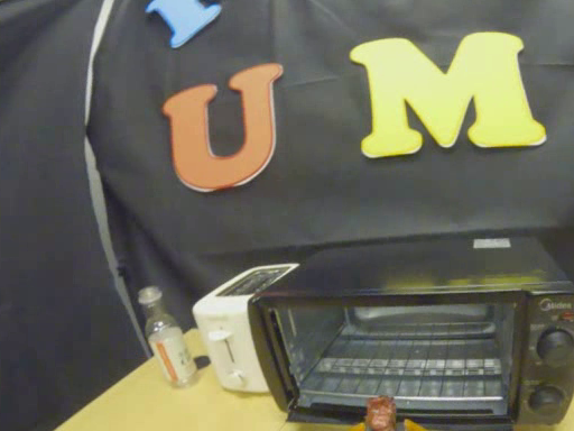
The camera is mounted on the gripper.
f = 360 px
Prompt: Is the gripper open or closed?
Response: It's hard to tell, because only a small part of the gripper shows at the bottom edge.

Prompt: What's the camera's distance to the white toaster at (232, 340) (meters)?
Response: 0.48m.

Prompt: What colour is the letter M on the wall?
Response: Bright yellow

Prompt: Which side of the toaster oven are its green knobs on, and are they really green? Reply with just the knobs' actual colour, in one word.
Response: Black

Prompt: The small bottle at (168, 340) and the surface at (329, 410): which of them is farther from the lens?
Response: The small bottle at (168, 340).

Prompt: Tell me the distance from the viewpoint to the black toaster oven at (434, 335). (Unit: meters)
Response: 0.47m.

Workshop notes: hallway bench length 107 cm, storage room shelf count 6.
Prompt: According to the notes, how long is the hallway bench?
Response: The hallway bench is 107 cm long.

